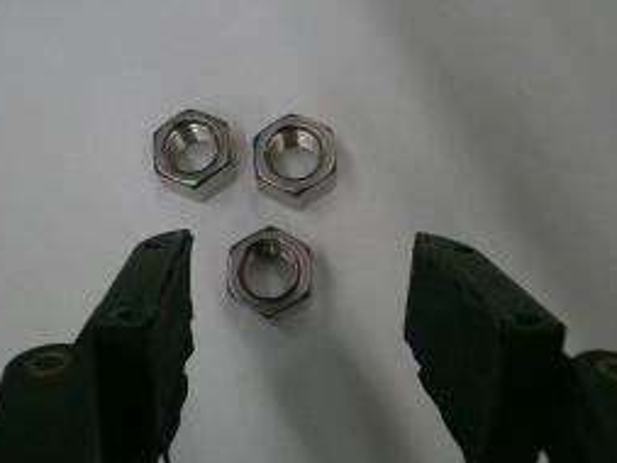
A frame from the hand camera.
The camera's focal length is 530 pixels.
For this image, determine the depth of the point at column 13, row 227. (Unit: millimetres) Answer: 144 mm, roughly.
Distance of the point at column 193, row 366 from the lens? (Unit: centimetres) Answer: 13 cm.
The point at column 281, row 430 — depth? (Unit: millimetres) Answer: Its depth is about 130 mm.
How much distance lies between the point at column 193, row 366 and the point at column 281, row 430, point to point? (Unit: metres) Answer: Roughly 0.03 m in a straight line.
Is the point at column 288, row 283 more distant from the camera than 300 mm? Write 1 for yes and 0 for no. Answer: 0
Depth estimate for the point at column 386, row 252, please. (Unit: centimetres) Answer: Its depth is about 14 cm.
